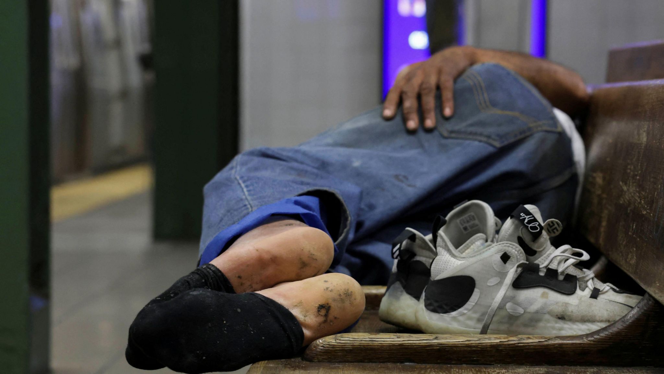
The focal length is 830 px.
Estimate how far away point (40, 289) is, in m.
1.79
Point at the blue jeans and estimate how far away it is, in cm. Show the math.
Location: (408, 170)
Endpoints: (203, 213), (567, 138)
Size in pixels = √((567 − 203)² + (213 − 138)²) = 372 px
Actual size ≈ 60.3 cm
Depth = focal length × actual size ÷ size in pixels = 830 × 60.3 ÷ 372 = 134.5 cm
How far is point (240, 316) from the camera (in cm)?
94.5
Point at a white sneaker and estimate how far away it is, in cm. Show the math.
Location: (519, 287)
Endpoints: (425, 289), (639, 297)
Size in pixels = √((639 − 425)² + (297 − 289)²) = 214 px
Actual size ≈ 26.5 cm
Depth = focal length × actual size ÷ size in pixels = 830 × 26.5 ÷ 214 = 102.8 cm
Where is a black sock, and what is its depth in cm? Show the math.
Location: (216, 330)
Endpoints: (130, 333), (301, 329)
Size in pixels = √((301 − 130)² + (333 − 329)²) = 171 px
Actual size ≈ 19.3 cm
Depth = focal length × actual size ÷ size in pixels = 830 × 19.3 ÷ 171 = 93.7 cm
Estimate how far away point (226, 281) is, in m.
1.01
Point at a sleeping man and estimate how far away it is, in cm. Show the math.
Location: (361, 206)
Endpoints: (125, 353), (577, 76)
Size in pixels = √((577 − 125)² + (353 − 76)²) = 530 px
Actual size ≈ 82.8 cm
Depth = focal length × actual size ÷ size in pixels = 830 × 82.8 ÷ 530 = 129.7 cm
